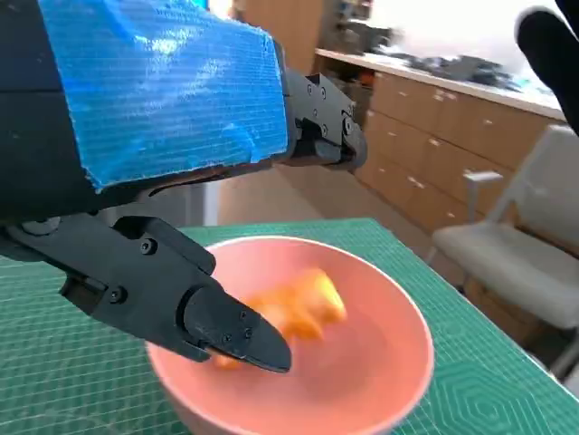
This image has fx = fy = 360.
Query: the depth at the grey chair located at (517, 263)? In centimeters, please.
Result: It's roughly 112.0 cm from the lens.
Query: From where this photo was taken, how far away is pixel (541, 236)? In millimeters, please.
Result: 1306 mm.
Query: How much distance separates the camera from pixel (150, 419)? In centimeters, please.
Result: Roughly 26.1 cm.
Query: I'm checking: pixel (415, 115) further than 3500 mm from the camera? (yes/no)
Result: no
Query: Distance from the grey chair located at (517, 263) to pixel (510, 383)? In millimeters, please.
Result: About 940 mm.
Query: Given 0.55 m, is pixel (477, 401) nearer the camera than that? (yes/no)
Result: yes
